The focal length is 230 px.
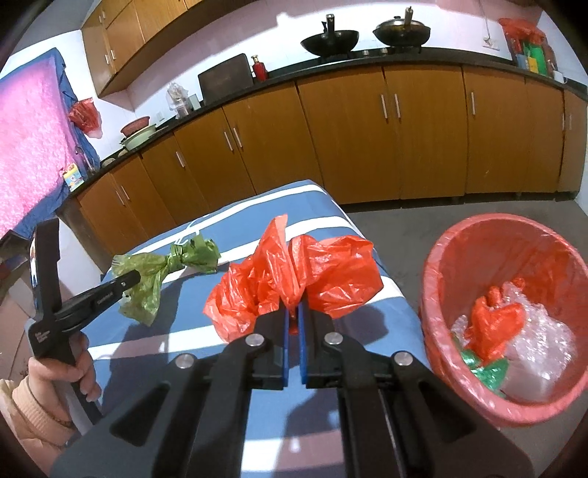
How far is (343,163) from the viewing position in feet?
3.316

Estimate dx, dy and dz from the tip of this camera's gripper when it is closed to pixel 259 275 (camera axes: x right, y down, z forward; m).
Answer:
(-0.021, -0.016, 0.004)

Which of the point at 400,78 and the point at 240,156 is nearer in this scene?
the point at 400,78

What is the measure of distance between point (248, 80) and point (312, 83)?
0.731m

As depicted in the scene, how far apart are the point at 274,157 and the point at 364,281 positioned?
1041mm

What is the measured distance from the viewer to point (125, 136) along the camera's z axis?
148.1 cm

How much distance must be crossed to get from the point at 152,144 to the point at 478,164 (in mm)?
1870

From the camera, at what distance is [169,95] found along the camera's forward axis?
1.218m

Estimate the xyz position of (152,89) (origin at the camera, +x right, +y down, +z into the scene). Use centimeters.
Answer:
(-127.4, -137.2, 141.4)

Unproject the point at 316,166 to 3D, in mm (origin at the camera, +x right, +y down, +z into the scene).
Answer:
(115, -360, 1052)

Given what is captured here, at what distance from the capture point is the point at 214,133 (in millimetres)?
1041

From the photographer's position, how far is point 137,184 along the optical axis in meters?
1.223

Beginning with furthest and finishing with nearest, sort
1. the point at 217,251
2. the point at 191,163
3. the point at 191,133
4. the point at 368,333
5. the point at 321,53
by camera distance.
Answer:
the point at 191,163 → the point at 191,133 → the point at 321,53 → the point at 217,251 → the point at 368,333

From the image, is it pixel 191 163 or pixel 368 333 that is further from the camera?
pixel 191 163

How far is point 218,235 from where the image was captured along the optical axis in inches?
15.16

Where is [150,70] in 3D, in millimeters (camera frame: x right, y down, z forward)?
(-1273, -1524, 1282)

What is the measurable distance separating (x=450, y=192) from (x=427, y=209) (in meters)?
0.162

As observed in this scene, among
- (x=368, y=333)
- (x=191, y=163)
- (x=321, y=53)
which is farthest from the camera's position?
(x=191, y=163)

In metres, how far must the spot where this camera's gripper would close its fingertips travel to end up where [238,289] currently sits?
0.036

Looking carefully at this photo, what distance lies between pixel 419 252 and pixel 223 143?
1.079m

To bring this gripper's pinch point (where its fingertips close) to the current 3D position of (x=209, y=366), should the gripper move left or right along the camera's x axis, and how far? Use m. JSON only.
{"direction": "left", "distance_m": 0.030}

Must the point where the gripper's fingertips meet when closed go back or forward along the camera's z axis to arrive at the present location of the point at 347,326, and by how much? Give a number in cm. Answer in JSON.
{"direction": "forward", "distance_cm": 5.8}

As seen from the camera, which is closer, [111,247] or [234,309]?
[234,309]

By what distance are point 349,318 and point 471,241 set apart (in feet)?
0.680

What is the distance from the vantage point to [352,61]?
2.215 feet

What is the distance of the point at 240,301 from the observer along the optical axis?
0.429ft

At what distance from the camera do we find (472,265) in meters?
0.256
